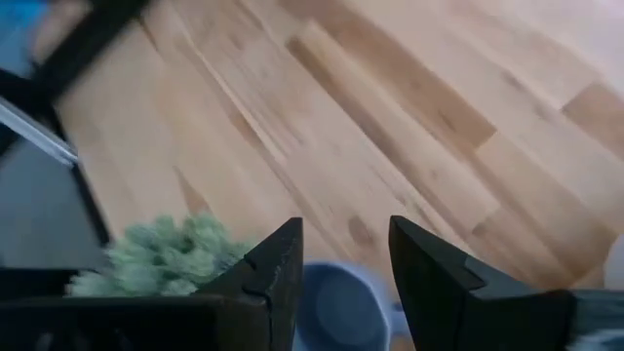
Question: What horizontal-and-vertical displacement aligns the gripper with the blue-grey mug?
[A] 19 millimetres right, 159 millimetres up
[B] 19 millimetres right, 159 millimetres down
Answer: B

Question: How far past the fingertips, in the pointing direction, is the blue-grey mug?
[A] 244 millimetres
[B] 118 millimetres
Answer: B

